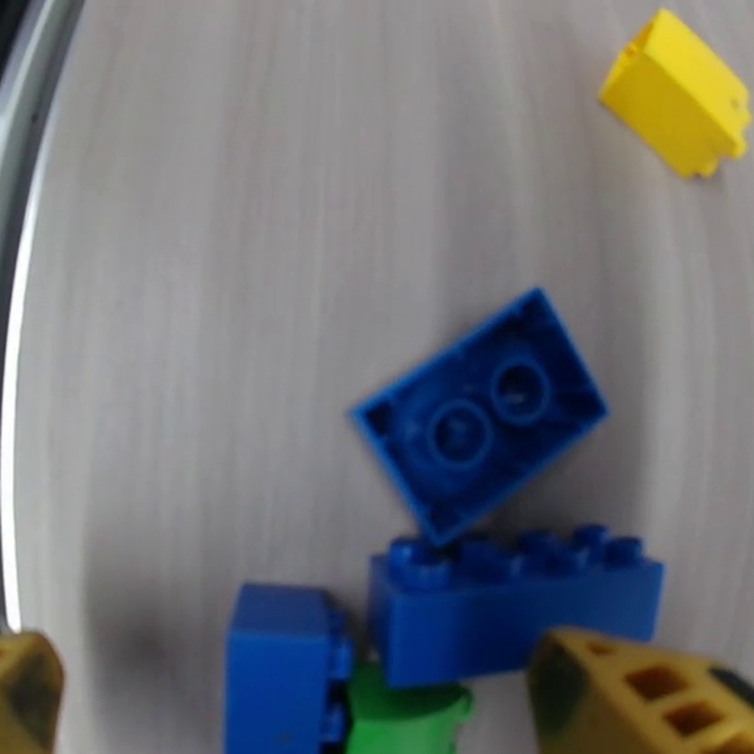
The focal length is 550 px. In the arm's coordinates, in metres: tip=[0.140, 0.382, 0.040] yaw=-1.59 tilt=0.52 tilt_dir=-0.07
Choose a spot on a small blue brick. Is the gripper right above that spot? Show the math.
Small blue brick: at (289, 650)
Going straight down, the gripper lands at: (314, 668)
Gap right in the picture ≈ -0.004 m
Gap up in the picture ≈ 0.004 m
Picture right, in the arm's axes = (cos(yaw), sin(yaw)) = (cos(-1.59), sin(-1.59)) = (-0.019, -1.000)
Picture up, in the arm's axes = (-sin(yaw), cos(yaw)) = (1.000, -0.019)
Move = gap right · picture right + gap up · picture up = -0.004 · (-0.019, -1.000) + 0.004 · (1.000, -0.019) = (0.004, 0.004) m
New position = tip + move = (0.140, 0.382) + (0.004, 0.004) = (0.144, 0.386) m
Distance to move = √(0.004² + 0.004²) = 0.006 m
Lined up (within 0.02 m)? 0.006 < 0.02, so yes
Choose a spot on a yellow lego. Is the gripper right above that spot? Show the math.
Yellow lego: at (671, 89)
Going straight down, the gripper lands at: (314, 668)
Gap right in the picture ≈ 0.100 m
Gap up in the picture ≈ 0.134 m
Picture right, in the arm's axes = (cos(yaw), sin(yaw)) = (cos(-1.59), sin(-1.59)) = (-0.019, -1.000)
Picture up, in the arm's axes = (-sin(yaw), cos(yaw)) = (1.000, -0.019)
Move = gap right · picture right + gap up · picture up = 0.100 · (-0.019, -1.000) + 0.134 · (1.000, -0.019) = (0.132, -0.103) m
New position = tip + move = (0.140, 0.382) + (0.132, -0.103) = (0.272, 0.279) m
Distance to move = √(0.132² + (-0.103)²) = 0.167 m
Lined up (within 0.02 m)? 0.167 ≥ 0.02, so no
